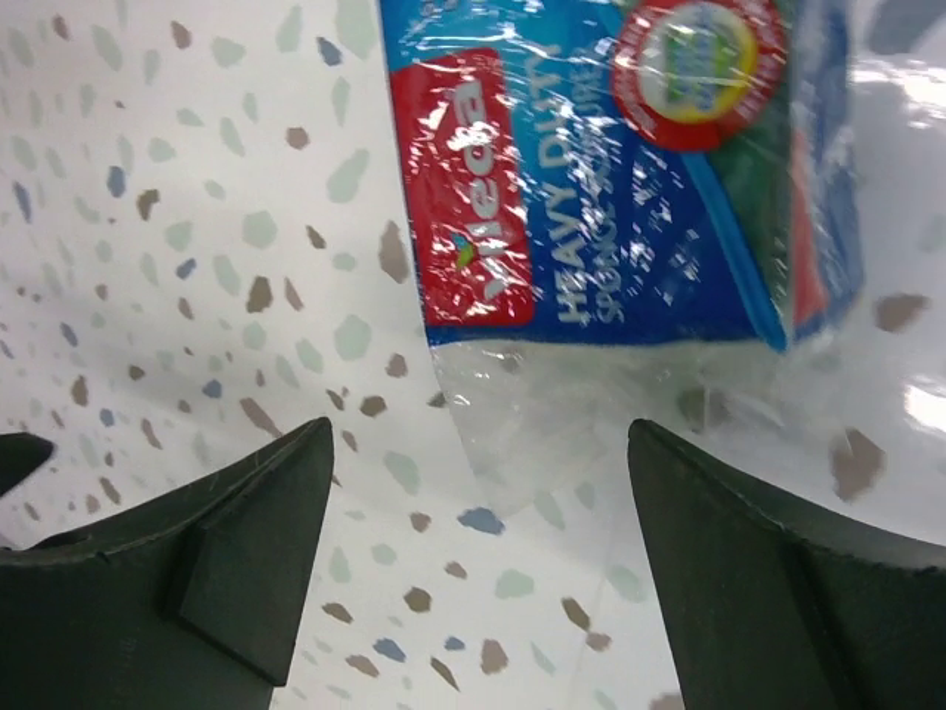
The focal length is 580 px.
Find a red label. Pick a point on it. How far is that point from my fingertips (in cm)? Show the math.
Where the fingertips would meet: pixel (479, 434), depth ≈ 14.9 cm
Red label: pixel (451, 104), depth ≈ 10.8 cm
Ahead = object depth − fingertip depth = 10.8 − 14.9 = -4.1 cm
Right of the fingertips ≈ -0.5 cm
Down from the fingertips ≈ -6.6 cm
Straight-line distance = √(ahead² + right² + down²) = √((-4.1)² + (-0.5)² + (-6.6)²) = 7.8 cm
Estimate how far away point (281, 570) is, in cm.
11.1
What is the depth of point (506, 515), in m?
0.213
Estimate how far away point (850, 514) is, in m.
0.155
